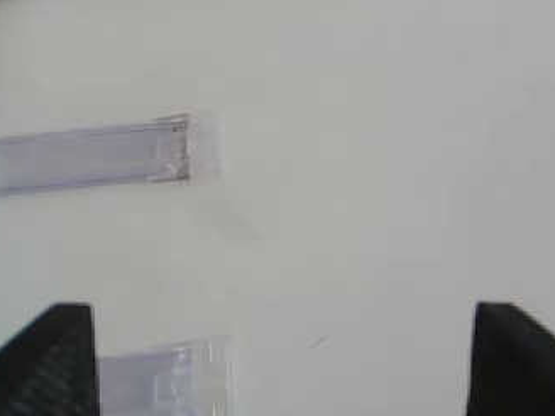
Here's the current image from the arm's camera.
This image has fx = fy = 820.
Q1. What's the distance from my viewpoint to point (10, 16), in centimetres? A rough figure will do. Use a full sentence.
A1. From where the picture was taken, point (10, 16) is about 47 centimetres away.

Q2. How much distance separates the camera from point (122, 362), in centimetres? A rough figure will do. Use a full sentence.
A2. Point (122, 362) sits 35 centimetres from the camera.

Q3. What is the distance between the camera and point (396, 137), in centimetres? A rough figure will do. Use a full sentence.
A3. Looking through the camera, point (396, 137) is about 41 centimetres away.

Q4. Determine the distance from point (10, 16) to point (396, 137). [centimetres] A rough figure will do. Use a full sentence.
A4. The real-world distance between point (10, 16) and point (396, 137) is approximately 23 centimetres.

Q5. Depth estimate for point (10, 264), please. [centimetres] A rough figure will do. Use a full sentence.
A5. In this image, the depth of point (10, 264) is roughly 38 centimetres.

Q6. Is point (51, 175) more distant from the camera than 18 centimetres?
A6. Yes.

